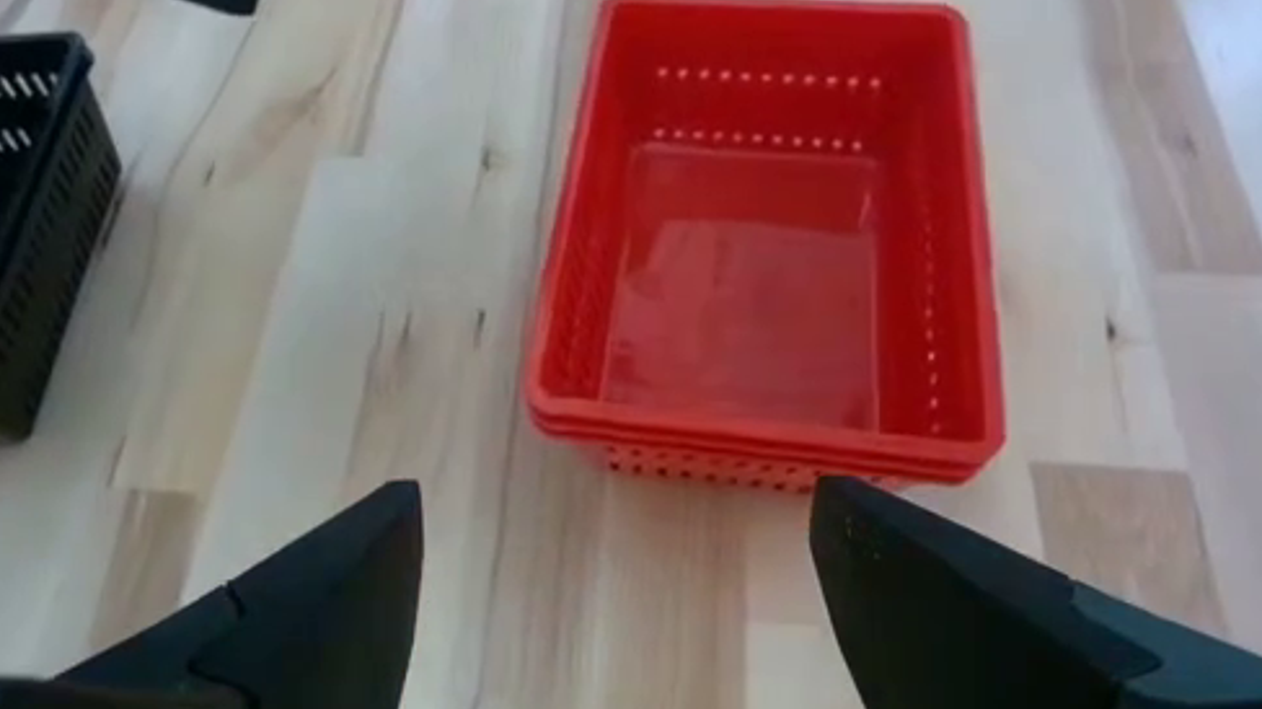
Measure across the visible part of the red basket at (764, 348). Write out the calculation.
Physical size ≈ 11.5 cm
Opposite edges: (554, 236), (988, 253)
Size in the image = √((988 - 554)² + (253 - 236)²) = 434 px
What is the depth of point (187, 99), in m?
0.378
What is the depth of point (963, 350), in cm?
21.5
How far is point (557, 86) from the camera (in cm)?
36.0
